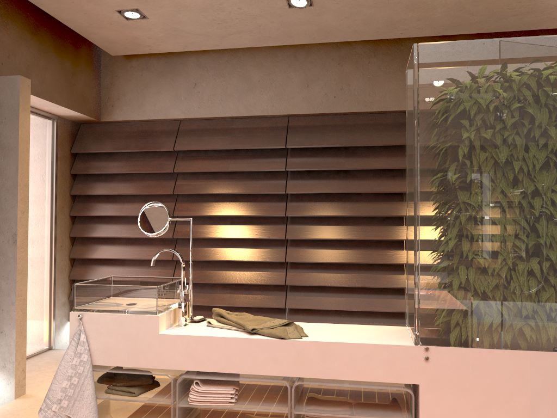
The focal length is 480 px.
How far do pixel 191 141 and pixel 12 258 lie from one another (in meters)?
1.74

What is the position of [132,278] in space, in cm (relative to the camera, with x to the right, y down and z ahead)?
(-75, 36, 248)

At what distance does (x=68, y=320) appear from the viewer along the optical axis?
4300mm

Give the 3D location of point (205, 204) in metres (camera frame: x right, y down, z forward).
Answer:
(-0.63, -0.04, 4.16)

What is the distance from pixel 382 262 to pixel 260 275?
39.6 inches

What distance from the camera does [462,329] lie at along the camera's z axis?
6.13ft

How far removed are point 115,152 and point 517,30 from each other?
11.2 ft

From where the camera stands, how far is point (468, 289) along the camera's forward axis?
1.87m

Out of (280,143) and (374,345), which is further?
(280,143)

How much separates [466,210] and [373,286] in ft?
6.75

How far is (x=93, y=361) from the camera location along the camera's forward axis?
84.2 inches

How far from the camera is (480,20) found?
3.36 meters

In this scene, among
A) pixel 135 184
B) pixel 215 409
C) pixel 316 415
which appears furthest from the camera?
pixel 135 184

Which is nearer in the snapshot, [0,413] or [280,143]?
[0,413]

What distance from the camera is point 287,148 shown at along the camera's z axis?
162 inches

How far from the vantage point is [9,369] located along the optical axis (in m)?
2.96

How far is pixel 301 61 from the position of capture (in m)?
4.07

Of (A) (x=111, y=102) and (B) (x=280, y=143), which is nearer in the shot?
(B) (x=280, y=143)

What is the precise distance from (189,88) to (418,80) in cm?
273

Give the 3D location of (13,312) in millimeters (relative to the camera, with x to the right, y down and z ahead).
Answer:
(-1632, 638, 2969)

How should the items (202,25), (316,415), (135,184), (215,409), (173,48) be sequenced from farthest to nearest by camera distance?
(135,184) > (173,48) > (202,25) > (215,409) > (316,415)

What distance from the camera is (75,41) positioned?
400cm

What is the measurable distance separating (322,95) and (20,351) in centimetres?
289
